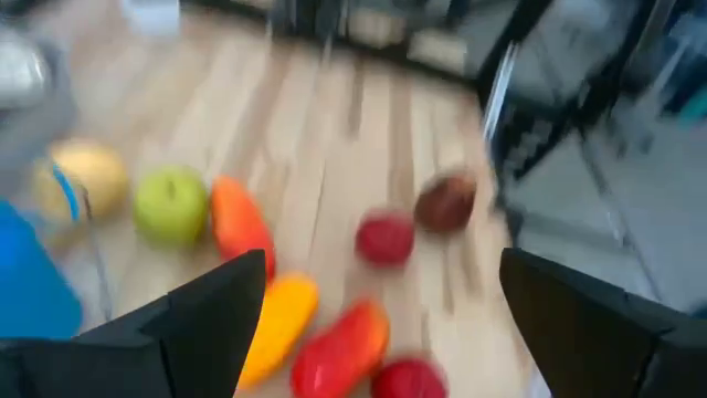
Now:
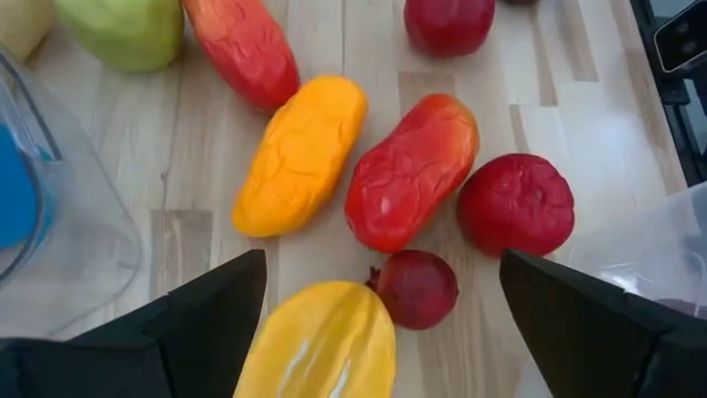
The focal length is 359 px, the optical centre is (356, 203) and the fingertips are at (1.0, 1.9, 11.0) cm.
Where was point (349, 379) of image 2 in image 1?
out of view
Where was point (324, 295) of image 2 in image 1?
out of view
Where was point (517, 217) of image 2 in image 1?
out of view
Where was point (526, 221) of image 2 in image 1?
out of view
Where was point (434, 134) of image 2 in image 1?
[358, 334]
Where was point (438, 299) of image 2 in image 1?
out of view
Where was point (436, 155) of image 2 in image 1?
[358, 349]
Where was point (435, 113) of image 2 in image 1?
[361, 319]
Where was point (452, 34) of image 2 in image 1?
[383, 257]
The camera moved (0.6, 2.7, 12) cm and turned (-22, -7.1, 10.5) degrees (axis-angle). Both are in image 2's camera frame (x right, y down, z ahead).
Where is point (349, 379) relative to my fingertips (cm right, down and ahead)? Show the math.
In image 1: out of view, so can't triangulate
Depth by eye ≈ 16.7 cm
Right of the camera = (x - centre x) * depth / focal length = (349 - 356) * 16.7 / 359 = -0.3 cm
Down from the camera = (y - centre y) * depth / focal length = (379 - 203) * 16.7 / 359 = 8.2 cm
From the fingertips = (right, down, depth) - fingertips = (-0.3, 8.2, 16.7) - (1.0, 1.9, 11.0) = (-1.3, 6.3, 5.7) cm
Would closing now pinch that exact spot? no
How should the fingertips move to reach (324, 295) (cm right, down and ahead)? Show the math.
In image 1: out of view, so can't triangulate
Depth by eye ≈ 19.6 cm
Right of the camera = (x - centre x) * depth / focal length = (324 - 356) * 19.6 / 359 = -1.7 cm
Down from the camera = (y - centre y) * depth / focal length = (295 - 203) * 19.6 / 359 = 5.0 cm
From the fingertips = (right, down, depth) - fingertips = (-1.7, 5.0, 19.6) - (1.0, 1.9, 11.0) = (-2.7, 3.1, 8.6) cm
Would closing now pinch that exact spot? no
